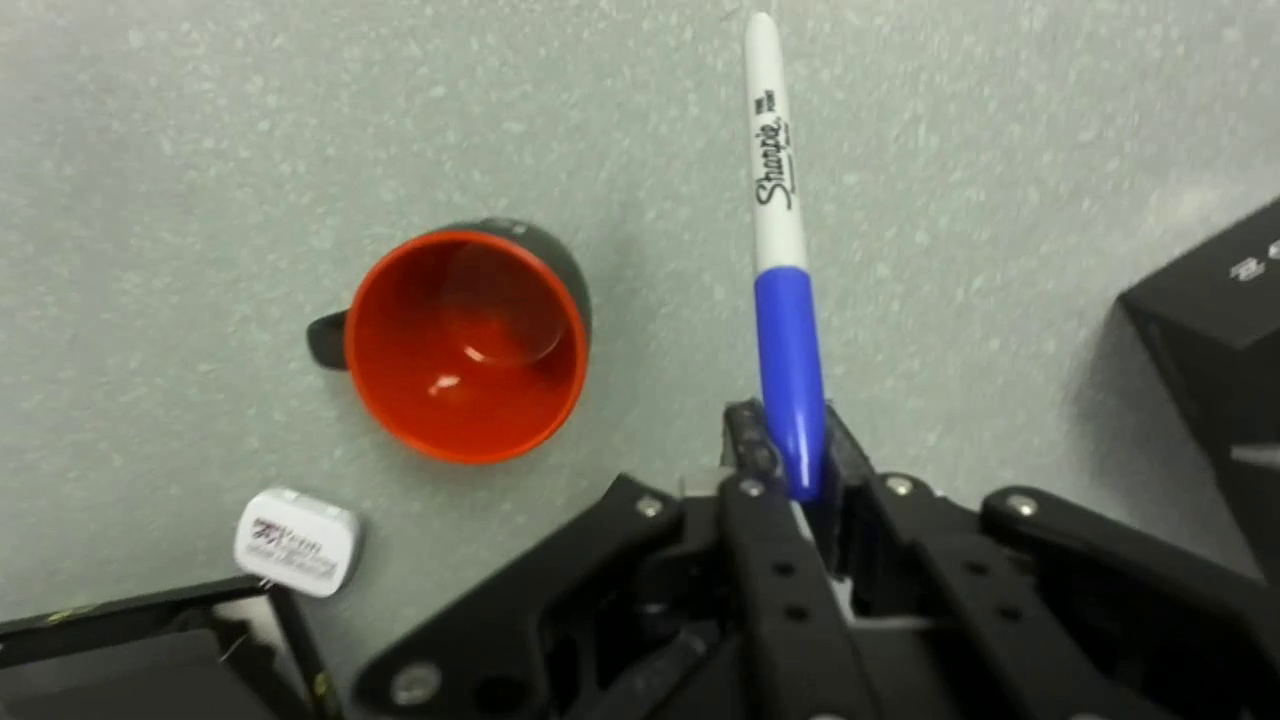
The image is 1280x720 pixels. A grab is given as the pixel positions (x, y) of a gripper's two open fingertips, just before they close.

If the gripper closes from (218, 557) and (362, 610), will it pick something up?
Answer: No

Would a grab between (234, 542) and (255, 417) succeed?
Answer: No

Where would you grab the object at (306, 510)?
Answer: [[230, 507], [379, 563]]

